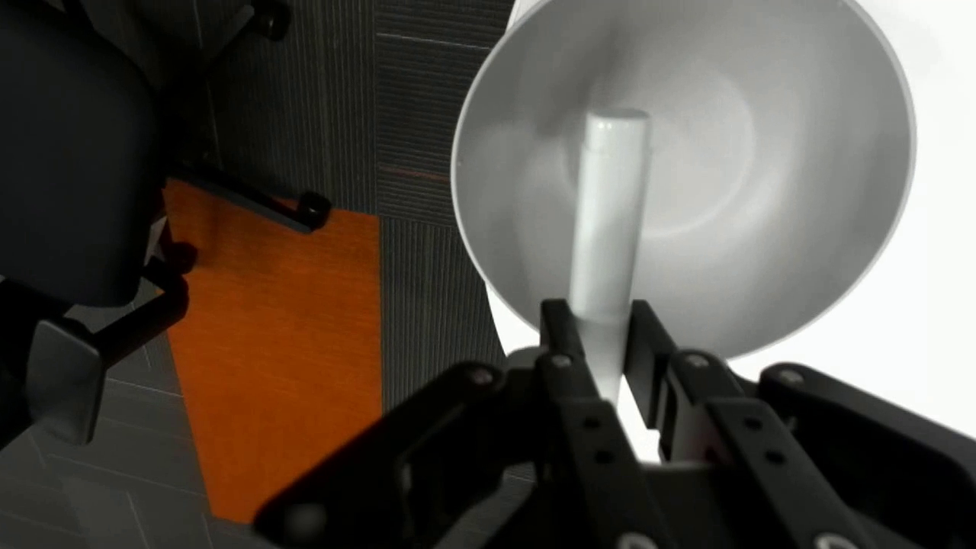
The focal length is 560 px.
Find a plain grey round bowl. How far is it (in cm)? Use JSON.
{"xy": [801, 252], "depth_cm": 24.5}
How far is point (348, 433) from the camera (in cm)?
146.5
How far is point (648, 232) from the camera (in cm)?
28.2
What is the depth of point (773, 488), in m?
0.080
